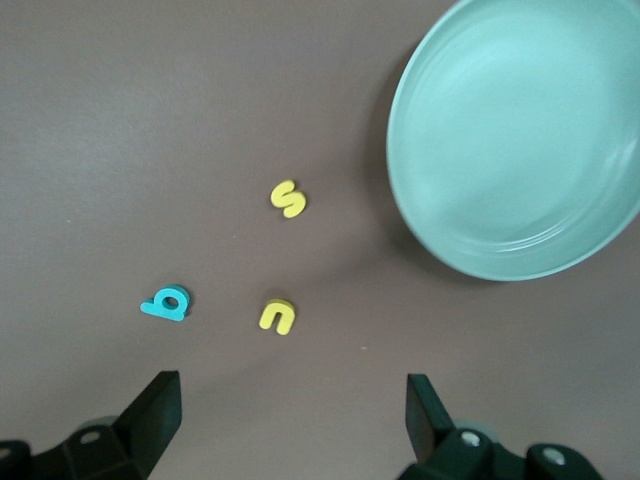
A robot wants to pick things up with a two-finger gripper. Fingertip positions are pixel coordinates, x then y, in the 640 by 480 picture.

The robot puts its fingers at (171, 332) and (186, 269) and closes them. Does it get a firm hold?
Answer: Yes

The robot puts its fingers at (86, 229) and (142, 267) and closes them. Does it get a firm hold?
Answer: No

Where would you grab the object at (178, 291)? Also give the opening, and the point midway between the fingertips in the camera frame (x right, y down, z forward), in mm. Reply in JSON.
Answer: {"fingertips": [[160, 325], [176, 270]], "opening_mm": 47, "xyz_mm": [-115, 43, 288]}

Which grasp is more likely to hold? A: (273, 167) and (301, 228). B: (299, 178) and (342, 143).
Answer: A

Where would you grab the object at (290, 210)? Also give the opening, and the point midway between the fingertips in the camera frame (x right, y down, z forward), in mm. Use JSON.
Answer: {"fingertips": [[267, 217], [310, 179]], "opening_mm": 41, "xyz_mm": [-24, -31, 275]}

